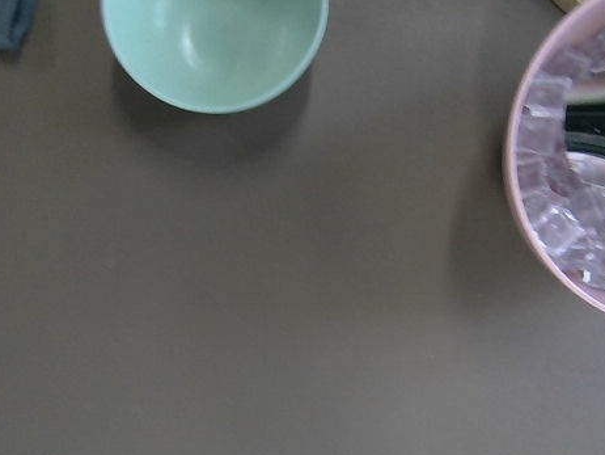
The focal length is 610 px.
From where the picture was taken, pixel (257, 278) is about 16.6 inches away.
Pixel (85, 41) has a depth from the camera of 17.1 inches.
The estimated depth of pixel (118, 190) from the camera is 16.8 inches.
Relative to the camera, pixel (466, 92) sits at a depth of 16.5 inches.
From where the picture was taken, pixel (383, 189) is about 16.5 inches away.
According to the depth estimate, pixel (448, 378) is 16.2 inches from the camera.
